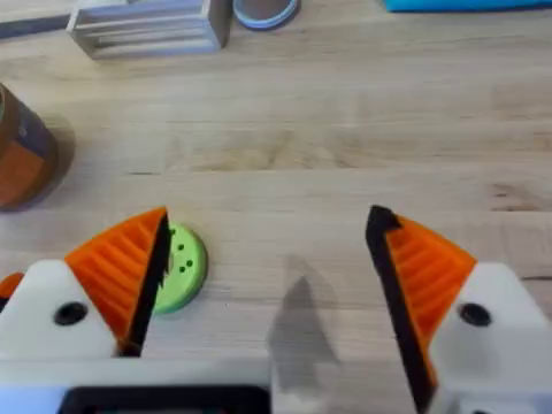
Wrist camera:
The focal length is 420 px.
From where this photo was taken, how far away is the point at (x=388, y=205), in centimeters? 39.5
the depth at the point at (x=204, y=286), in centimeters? 40.2
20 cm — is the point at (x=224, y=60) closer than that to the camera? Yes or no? no
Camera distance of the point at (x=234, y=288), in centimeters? 39.6
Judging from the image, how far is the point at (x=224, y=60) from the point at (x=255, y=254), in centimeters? 24.4
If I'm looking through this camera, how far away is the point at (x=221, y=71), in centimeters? 49.1
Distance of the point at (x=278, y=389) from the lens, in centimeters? 35.8
